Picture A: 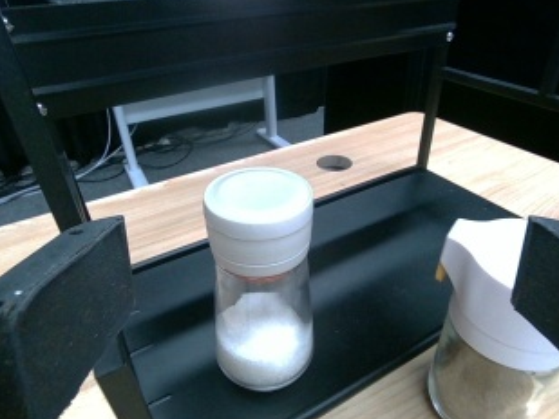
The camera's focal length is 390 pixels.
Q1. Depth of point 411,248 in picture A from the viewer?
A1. Maybe 37.3cm.

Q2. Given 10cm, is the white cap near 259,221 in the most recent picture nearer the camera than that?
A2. No

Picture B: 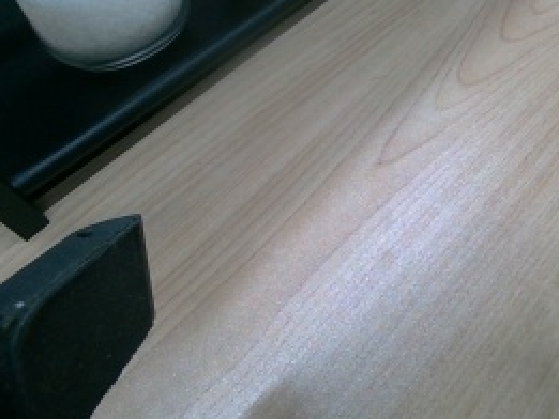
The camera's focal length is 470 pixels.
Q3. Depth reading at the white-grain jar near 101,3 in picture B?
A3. It's roughly 18.2cm from the lens.

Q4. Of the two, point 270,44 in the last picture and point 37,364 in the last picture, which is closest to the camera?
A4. Point 37,364 in the last picture is in front.

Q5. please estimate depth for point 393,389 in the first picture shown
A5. Estimated at 26.7cm.

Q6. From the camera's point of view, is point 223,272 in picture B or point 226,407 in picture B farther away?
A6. Point 223,272 in picture B is the farther one.

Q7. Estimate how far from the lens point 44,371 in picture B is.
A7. It's roughly 6.6cm from the lens.

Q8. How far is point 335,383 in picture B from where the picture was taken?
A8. 11.2cm.

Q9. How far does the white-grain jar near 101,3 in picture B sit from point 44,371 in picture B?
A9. roughly 15.8cm

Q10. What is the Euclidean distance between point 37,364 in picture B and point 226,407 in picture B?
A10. 6.2cm

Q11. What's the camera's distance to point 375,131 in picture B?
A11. That's 15.9cm.

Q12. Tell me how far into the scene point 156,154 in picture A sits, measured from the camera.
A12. Somewhere near 205.5cm.

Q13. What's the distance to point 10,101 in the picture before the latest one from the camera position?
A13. 14.8cm or so.

